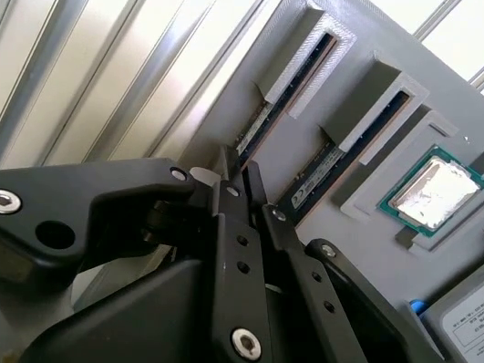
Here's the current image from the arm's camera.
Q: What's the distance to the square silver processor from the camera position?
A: 163 mm.
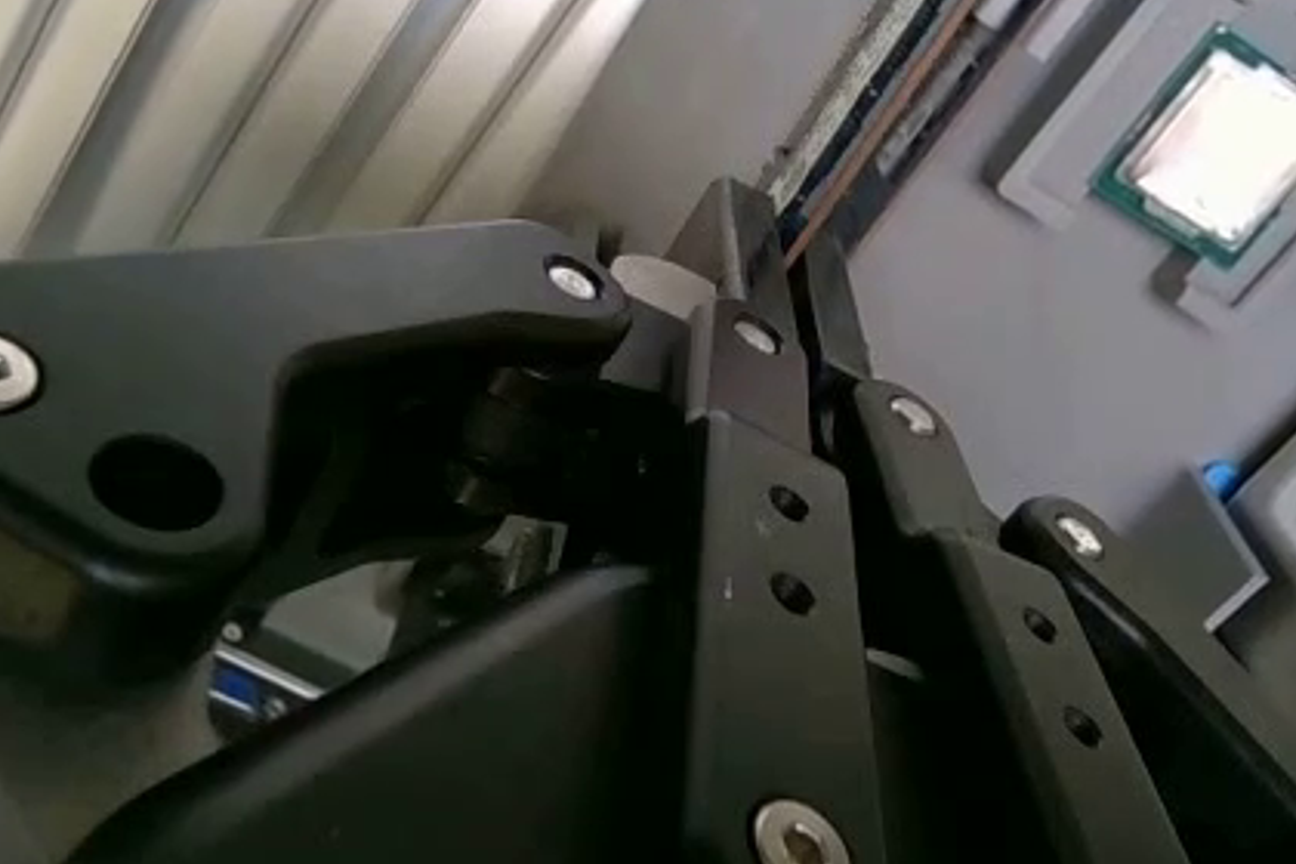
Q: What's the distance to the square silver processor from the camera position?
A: 229 mm.
